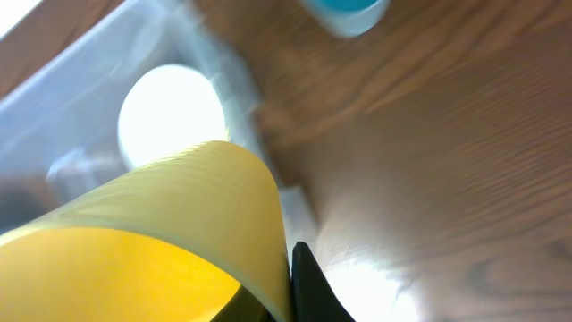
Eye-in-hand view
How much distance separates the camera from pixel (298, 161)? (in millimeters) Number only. 325
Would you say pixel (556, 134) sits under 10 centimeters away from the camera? No.
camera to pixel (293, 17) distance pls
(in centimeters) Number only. 31.2
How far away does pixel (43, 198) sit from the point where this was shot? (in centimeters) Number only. 44.7
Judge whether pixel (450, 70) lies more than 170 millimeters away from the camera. Yes.
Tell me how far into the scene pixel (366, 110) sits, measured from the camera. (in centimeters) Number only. 29.9
